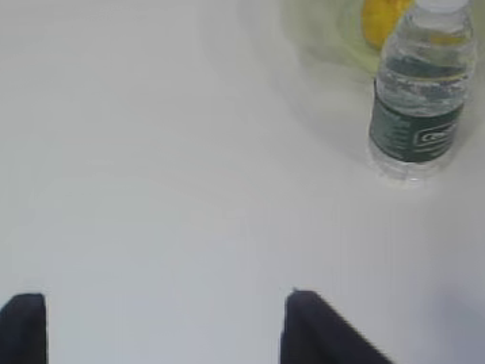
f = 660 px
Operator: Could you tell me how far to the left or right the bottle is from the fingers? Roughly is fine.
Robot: 7 in to the right
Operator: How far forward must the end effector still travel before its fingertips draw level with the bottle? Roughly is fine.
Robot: 12 in
